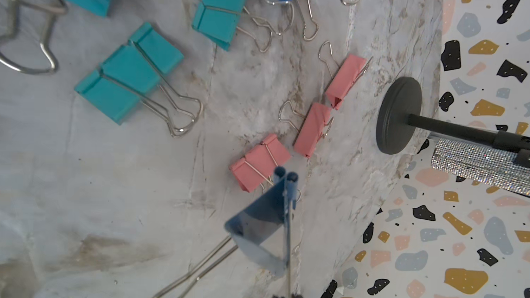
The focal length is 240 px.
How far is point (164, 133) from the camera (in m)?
0.160
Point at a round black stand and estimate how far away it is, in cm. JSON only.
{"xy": [402, 102], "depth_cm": 34.2}
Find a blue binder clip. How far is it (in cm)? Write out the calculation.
Pixel: (132, 71)
Endpoints: (118, 123), (181, 54)
Apparent span = sqrt((181 - 118)^2 + (123 - 54)^2) = 93 px
Physical span: about 5.0 cm
Distance from the camera = focal length * physical span / apparent span = 240 * 5.0 / 93 = 12.9 cm
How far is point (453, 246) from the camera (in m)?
0.437
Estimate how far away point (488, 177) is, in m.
0.265
